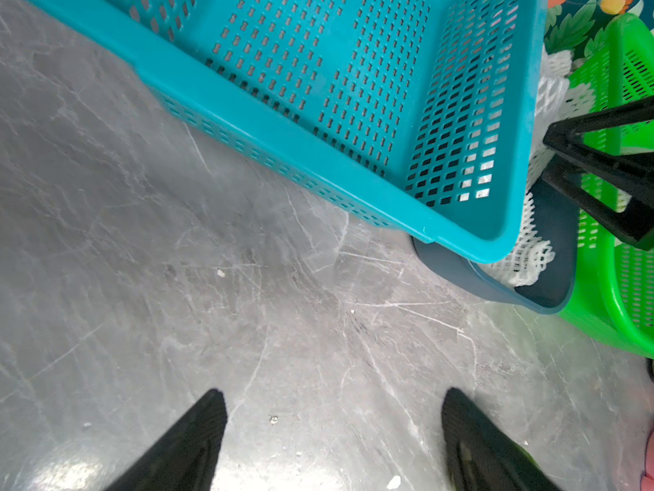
1. Find the difference in distance from the camera, point column 567, row 359 versus point column 358, row 133. (in millimeters)
89 millimetres
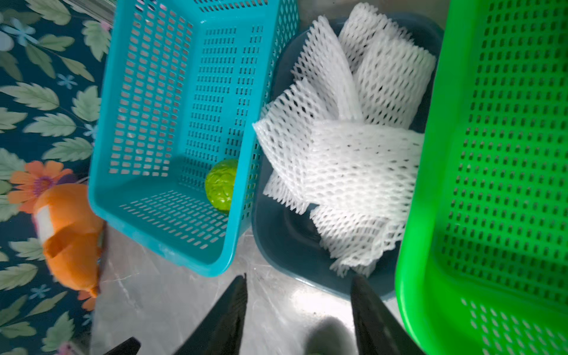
2. Find the difference in distance from the camera, point column 167, row 261 versus point column 476, row 305. (in millimeters)
191 millimetres
